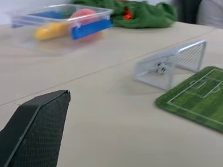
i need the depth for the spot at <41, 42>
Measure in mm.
520 millimetres
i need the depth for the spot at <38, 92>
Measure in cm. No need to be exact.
33 centimetres
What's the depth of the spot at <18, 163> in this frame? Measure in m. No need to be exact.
0.06 metres
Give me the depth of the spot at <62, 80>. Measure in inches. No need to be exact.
14 inches
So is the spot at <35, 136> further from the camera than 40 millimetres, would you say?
yes
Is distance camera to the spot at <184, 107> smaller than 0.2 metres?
no
